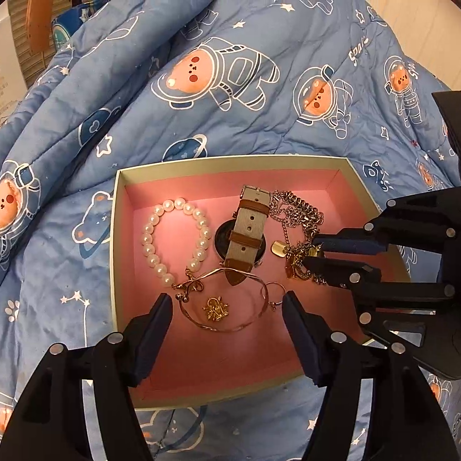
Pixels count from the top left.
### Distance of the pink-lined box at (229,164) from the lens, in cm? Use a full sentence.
From the viewpoint of this photo, the pink-lined box at (229,164) is 15.6 cm away.

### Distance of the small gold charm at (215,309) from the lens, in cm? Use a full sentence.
From the viewpoint of this photo, the small gold charm at (215,309) is 14.4 cm away.

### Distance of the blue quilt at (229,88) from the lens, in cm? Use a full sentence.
From the viewpoint of this photo, the blue quilt at (229,88) is 15.7 cm away.

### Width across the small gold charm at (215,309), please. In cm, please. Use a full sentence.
The true width of the small gold charm at (215,309) is 1.7 cm.

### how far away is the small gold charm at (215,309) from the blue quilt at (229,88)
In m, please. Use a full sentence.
The estimated distance from the small gold charm at (215,309) to the blue quilt at (229,88) is 0.180 m.

